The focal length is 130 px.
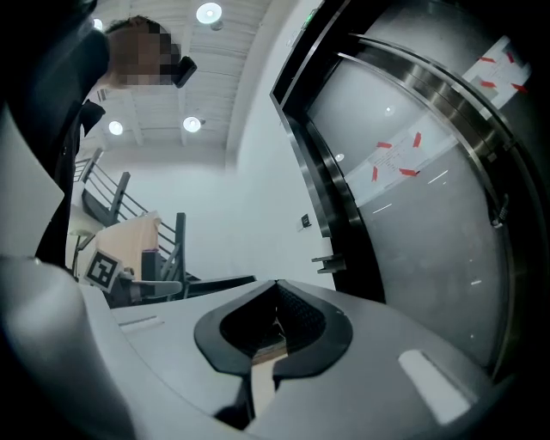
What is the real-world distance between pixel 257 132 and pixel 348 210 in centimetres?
219.0

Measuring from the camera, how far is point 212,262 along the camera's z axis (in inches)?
126.81

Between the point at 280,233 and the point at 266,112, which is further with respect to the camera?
the point at 266,112

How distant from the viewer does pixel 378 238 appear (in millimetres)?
645

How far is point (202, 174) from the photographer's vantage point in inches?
159.90

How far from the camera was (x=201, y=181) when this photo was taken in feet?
13.008

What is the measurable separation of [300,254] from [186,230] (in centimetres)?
350.4

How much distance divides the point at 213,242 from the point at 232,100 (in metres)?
4.603

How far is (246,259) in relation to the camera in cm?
279.4

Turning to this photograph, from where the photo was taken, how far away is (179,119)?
338.5 cm

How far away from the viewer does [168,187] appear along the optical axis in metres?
3.461

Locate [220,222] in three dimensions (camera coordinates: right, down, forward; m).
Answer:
(-1.659, 0.188, 3.701)

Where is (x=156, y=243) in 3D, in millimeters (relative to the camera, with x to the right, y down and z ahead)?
(-1288, 301, 1097)

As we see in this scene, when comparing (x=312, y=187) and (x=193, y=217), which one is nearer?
(x=312, y=187)

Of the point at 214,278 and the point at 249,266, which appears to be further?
the point at 214,278

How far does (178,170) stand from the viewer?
12.451 ft

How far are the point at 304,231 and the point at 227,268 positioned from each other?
3061 mm
